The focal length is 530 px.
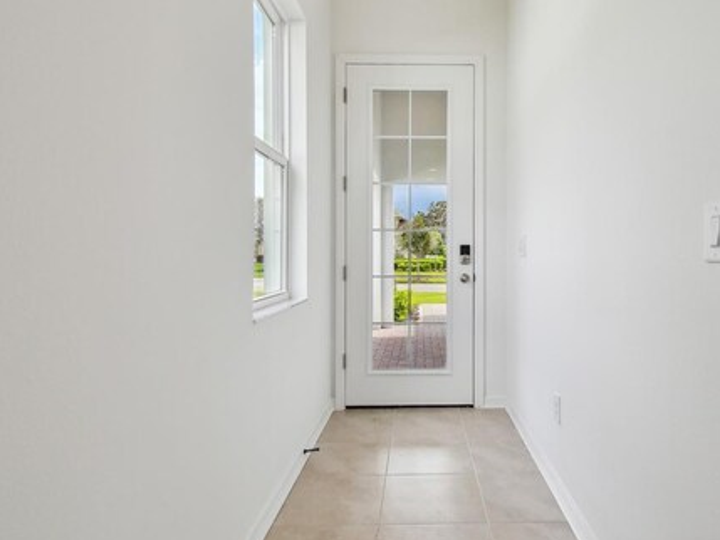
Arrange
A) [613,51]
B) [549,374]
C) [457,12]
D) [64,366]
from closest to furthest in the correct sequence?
[64,366]
[613,51]
[549,374]
[457,12]

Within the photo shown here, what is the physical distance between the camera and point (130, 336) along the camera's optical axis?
1100 mm

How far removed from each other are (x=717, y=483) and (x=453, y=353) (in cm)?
238

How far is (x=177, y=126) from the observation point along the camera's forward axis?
4.27ft

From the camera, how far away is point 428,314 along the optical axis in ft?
10.9

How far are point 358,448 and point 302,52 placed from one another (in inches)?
78.1

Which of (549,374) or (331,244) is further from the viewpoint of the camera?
(331,244)

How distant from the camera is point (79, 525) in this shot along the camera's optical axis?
960 mm

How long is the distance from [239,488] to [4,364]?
106cm

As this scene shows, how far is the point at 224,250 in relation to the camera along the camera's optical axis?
63.6 inches

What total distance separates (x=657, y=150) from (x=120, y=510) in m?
1.38

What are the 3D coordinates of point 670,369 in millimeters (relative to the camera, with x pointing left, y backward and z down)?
(-700, -1119, 225)

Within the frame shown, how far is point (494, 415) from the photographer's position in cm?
313

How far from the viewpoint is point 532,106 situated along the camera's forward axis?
2.52m

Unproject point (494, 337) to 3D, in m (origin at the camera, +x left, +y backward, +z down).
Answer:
(-0.85, -3.25, 0.43)

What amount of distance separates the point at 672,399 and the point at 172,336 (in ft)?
3.74

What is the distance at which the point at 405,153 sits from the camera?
329 cm

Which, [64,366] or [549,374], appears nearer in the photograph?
[64,366]

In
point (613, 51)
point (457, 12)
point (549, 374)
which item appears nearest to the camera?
point (613, 51)

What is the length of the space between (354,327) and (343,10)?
1.97 metres

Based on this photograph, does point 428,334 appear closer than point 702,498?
No

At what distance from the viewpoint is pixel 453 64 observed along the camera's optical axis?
322cm

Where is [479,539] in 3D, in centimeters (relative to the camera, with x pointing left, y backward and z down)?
(-42, -181, 93)
